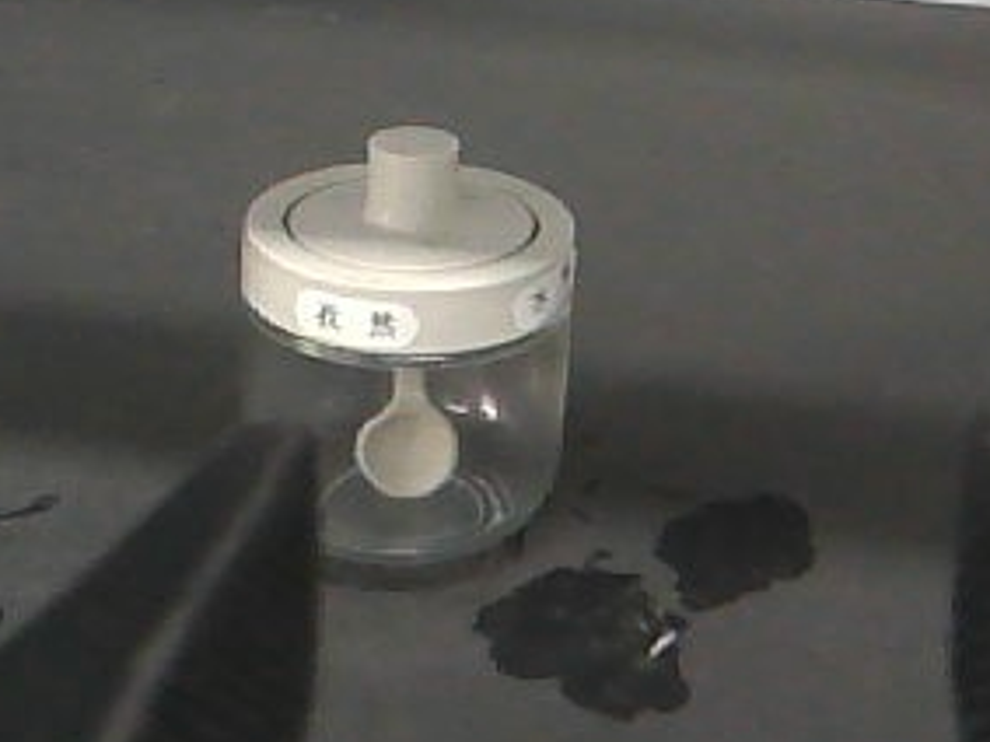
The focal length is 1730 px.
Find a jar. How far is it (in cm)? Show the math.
Position in the image: (411, 274)
Opposite edges: (407, 127), (407, 572)
Size in the image = 572 - 127 = 445 px
Actual size ~ 10.7 cm
Depth = focal length * actual size / size in the image = 1730 * 10.7 / 445 = 41.6 cm
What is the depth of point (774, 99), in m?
0.79
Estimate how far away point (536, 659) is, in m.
0.40
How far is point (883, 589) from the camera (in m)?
0.43
